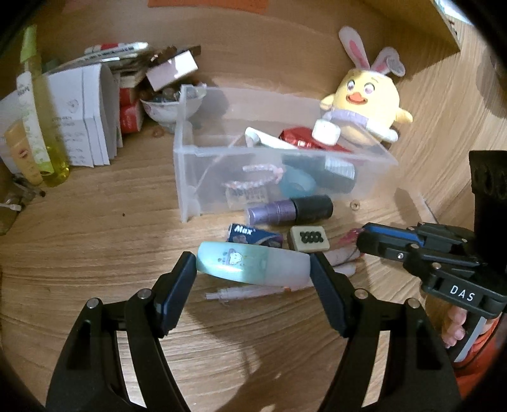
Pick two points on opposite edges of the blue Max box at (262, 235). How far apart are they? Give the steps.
Physical span ≈ 4.9 cm
Edges: (228, 232), (283, 238)
Span in pixels = √((283 - 228)² + (238 - 232)²) = 55 px
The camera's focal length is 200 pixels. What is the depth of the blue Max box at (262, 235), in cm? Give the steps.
Distance = focal length · physical span / span in pixels = 200 · 4.9 / 55 = 17.8 cm
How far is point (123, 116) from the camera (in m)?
0.206
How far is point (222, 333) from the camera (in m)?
0.115
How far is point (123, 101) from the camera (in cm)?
19.1
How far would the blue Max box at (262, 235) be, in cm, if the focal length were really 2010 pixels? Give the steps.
Distance = focal length · physical span / span in pixels = 2010 · 4.9 / 55 = 179.1 cm
